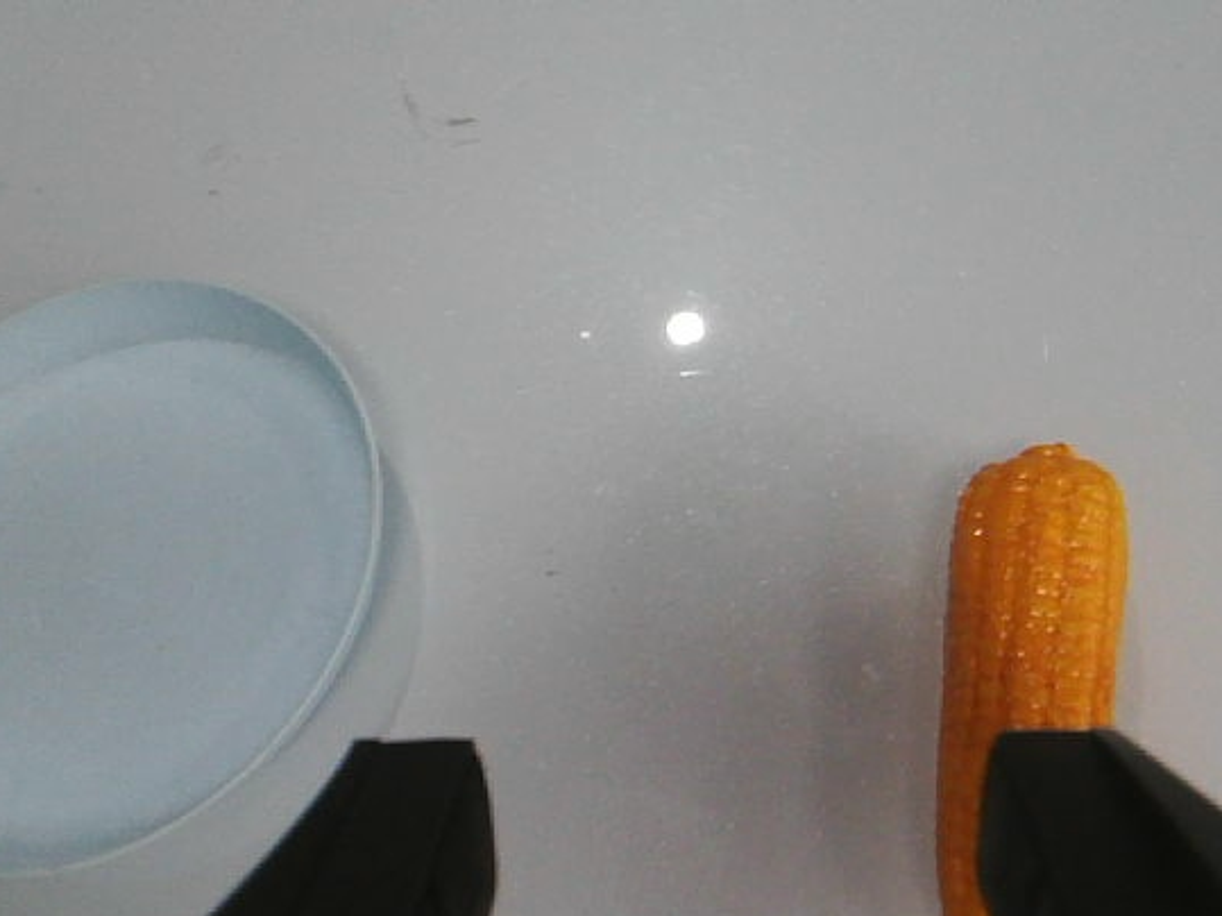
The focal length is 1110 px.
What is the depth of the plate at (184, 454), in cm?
36.6
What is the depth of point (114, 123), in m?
0.424
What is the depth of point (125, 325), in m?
0.388
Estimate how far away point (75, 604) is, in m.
0.353
